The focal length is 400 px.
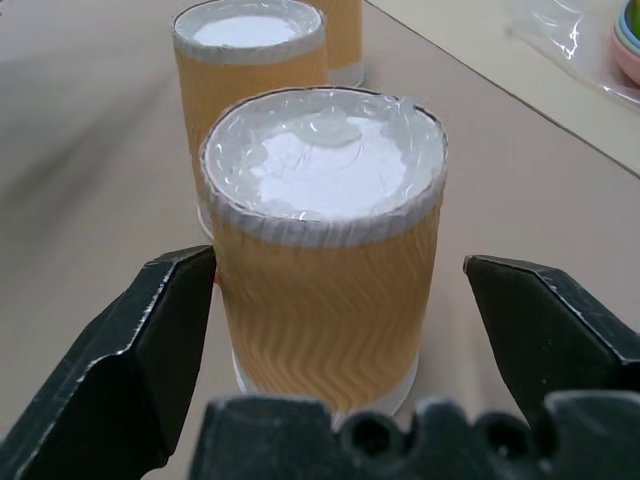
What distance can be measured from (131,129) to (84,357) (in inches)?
9.17

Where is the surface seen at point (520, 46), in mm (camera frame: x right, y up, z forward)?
(175, 163, 335)

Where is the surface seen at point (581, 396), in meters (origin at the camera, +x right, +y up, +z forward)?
(0.037, -0.022, 0.054)

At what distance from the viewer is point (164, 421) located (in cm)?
6.6

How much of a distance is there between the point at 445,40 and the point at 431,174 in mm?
329

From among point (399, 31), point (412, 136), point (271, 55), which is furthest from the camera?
point (399, 31)

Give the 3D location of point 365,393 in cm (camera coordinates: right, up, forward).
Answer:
(1.4, -4.2, 10.6)

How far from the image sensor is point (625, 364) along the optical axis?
5.9cm

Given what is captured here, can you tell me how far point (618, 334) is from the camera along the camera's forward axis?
0.06 meters

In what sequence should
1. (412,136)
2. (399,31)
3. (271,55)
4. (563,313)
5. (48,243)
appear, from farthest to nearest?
(399,31) > (48,243) > (271,55) > (412,136) > (563,313)

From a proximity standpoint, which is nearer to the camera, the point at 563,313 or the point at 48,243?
the point at 563,313

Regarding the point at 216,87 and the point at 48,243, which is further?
the point at 48,243

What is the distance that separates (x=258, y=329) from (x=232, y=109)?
0.179ft

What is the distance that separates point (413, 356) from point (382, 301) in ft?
0.14

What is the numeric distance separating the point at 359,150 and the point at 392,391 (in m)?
0.07

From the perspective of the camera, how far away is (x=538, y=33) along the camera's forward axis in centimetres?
34.9

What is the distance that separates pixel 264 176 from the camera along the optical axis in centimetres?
8.4

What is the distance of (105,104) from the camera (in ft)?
0.91

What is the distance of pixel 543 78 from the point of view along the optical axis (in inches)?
11.64

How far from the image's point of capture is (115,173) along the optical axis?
22.4cm

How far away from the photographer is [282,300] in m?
0.08

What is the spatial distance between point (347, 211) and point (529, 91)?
274 mm
